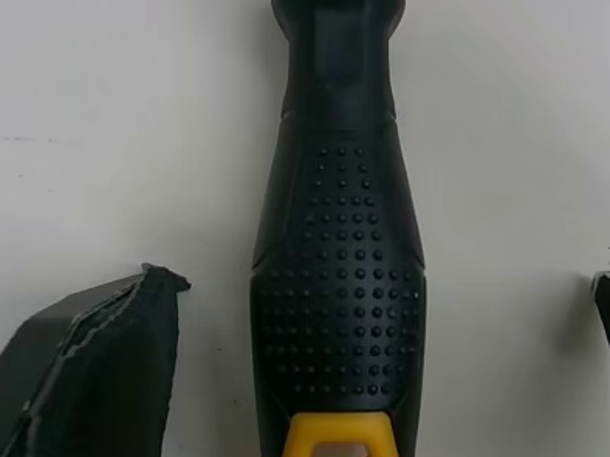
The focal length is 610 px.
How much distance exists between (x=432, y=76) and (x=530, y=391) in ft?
0.18

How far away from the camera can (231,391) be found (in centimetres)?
9.8

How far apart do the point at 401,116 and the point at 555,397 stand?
5.3 centimetres

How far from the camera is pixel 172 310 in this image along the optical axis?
0.10m

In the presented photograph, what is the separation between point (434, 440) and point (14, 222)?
3.02 inches

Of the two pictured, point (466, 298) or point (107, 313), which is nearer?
point (107, 313)

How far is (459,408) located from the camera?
0.10 metres

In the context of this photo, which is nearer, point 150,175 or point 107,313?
point 107,313

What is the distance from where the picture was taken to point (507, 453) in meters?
0.09

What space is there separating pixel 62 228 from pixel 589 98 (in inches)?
3.61

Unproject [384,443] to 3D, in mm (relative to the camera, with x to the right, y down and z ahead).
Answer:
(10, 28, 79)

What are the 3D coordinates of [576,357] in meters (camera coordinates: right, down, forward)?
(0.045, 0.021, 0.097)

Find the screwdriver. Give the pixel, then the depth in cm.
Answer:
(339,251), 8.2 cm

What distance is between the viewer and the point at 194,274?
0.10 m

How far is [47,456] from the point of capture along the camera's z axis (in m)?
0.06

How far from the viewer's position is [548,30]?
0.11m

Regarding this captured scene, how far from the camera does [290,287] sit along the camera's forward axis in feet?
0.27
